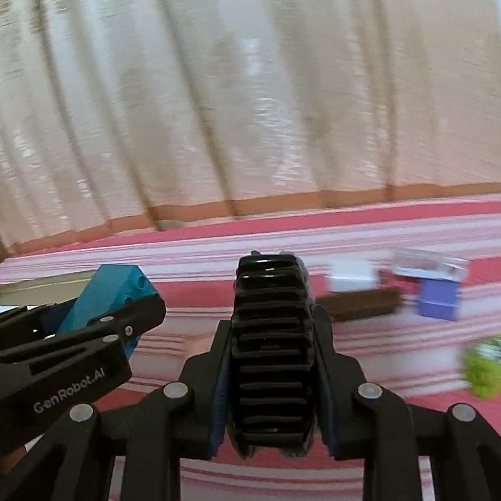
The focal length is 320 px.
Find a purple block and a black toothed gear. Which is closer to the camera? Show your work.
Purple block: pixel (438, 298), depth ≈ 25.3 cm
Black toothed gear: pixel (272, 326), depth ≈ 10.4 cm
Depths: 10.4 < 25.3
Closer: black toothed gear
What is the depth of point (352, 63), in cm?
38.3
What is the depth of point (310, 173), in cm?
48.8
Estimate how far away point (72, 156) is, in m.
0.475
